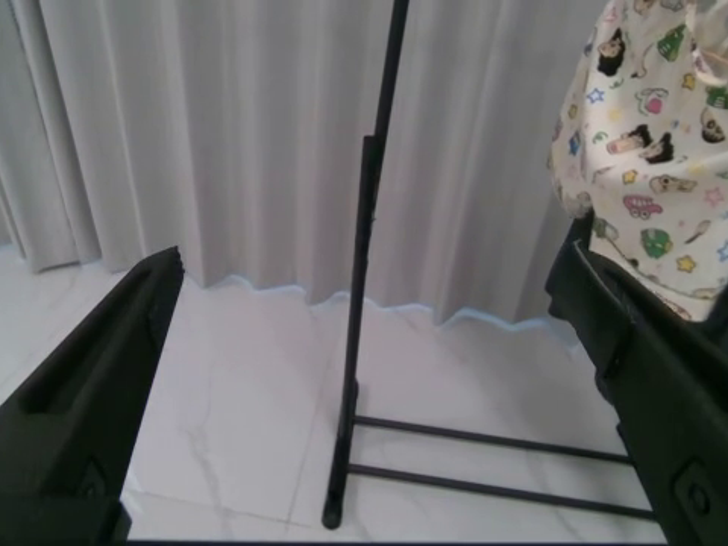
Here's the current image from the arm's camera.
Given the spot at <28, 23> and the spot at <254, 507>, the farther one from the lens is the spot at <28, 23>.
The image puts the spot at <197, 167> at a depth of 1.4 meters.
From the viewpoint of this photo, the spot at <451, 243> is 1.5 meters away.
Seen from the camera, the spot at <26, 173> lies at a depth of 1.5 meters.
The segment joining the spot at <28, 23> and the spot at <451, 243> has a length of 1.3 meters.
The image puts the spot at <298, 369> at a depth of 1.4 meters.
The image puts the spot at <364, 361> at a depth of 1.4 meters.
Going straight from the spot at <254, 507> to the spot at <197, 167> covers 0.9 meters.
